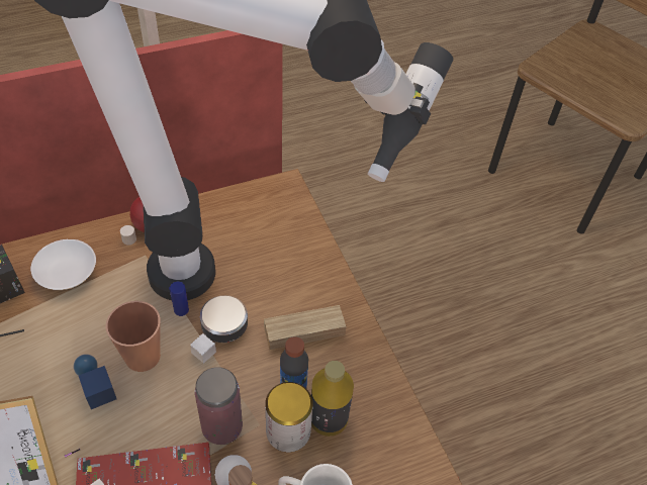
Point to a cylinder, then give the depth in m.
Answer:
(179, 298), 1.304 m

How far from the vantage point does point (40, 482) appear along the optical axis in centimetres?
109.1

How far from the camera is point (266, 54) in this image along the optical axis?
149.5 centimetres

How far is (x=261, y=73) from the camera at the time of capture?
1.528m

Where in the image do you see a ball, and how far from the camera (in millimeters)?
(85, 364), 1238 millimeters

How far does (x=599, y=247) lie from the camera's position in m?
2.459

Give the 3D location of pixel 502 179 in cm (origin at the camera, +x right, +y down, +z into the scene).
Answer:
(64.4, -22.7, 263.4)

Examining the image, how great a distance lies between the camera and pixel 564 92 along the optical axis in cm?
223.4

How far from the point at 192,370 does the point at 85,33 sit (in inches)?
23.99

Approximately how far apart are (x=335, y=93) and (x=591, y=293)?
4.034 ft

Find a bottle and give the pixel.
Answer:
[405, 122]

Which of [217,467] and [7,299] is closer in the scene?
[217,467]

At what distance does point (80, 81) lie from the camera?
1.376 metres

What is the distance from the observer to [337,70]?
0.977 meters

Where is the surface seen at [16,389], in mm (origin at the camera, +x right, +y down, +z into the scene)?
(-521, 250, 1244)

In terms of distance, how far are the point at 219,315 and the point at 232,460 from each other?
27.9 cm

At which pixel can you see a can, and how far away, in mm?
(223, 318), 1311 mm

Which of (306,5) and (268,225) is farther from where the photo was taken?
(268,225)

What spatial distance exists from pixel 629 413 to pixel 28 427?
65.66 inches

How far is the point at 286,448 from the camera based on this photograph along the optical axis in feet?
3.876

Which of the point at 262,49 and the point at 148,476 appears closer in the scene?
the point at 148,476
